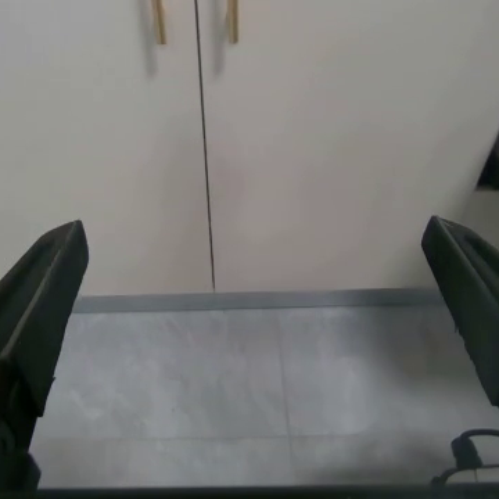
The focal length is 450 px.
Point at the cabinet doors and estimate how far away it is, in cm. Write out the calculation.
Location: (338, 139)
Edges: (208, 145), (491, 145)
Apparent size = 491 - 208 = 283 px
True size ≈ 39.7 cm
Depth = focal length * true size / apparent size = 450 * 39.7 / 283 = 63.1 cm
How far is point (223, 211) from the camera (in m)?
0.694
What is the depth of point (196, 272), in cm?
78.4
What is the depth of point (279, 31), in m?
0.517
